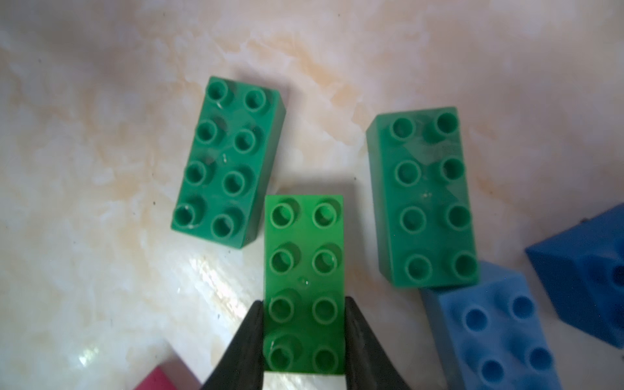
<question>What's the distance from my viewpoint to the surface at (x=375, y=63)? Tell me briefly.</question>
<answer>About 4.4 inches.</answer>
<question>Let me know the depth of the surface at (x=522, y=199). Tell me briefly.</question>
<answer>Close to 4.0 inches.</answer>
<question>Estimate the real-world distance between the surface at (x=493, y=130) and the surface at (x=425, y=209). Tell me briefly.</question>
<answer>2.3 inches or so.</answer>
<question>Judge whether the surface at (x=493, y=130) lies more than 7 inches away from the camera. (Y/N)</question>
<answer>N</answer>
